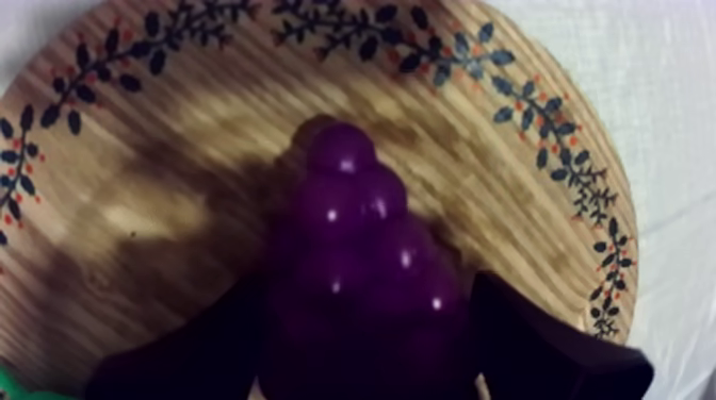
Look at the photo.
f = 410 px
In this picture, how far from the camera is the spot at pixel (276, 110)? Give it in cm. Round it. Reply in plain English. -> The distance between the lens and the spot at pixel (276, 110) is 13 cm.
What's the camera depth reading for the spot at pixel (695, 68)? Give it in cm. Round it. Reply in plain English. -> The camera is separated from the spot at pixel (695, 68) by 17 cm.
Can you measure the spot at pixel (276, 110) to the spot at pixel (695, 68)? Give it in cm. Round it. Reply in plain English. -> The straight-line distance between the spot at pixel (276, 110) and the spot at pixel (695, 68) is 23 cm.
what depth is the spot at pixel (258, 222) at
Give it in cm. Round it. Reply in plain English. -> The camera's distance to the spot at pixel (258, 222) comes out to 14 cm.
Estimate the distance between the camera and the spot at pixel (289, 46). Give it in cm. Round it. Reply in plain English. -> The z-distance from the camera to the spot at pixel (289, 46) is 12 cm.
